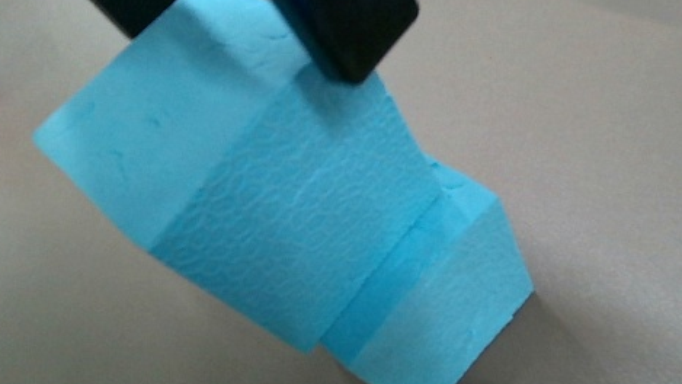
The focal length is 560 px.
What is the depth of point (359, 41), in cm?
10.4
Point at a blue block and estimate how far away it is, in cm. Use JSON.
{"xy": [266, 179], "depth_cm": 11.3}
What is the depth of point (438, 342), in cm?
17.2
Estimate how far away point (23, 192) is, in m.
0.348
